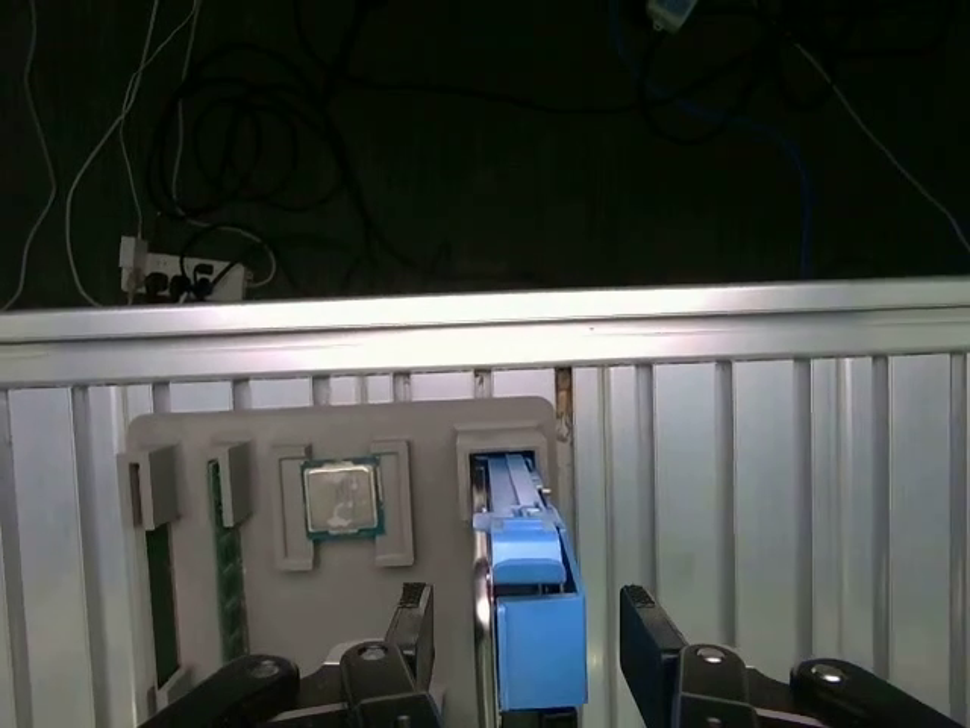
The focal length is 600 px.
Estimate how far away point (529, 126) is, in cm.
109.7
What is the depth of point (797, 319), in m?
0.296
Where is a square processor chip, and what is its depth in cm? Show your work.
Position in the image: (341, 489)
Edge pixels: (339, 459), (344, 536)
Span in pixels = √((344 - 339)² + (536 - 459)²) = 77 px
True span ≈ 3.7 cm
Distance from the camera = focal length × true span / span in pixels = 600 × 3.7 / 77 = 28.8 cm
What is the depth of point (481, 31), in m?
1.085
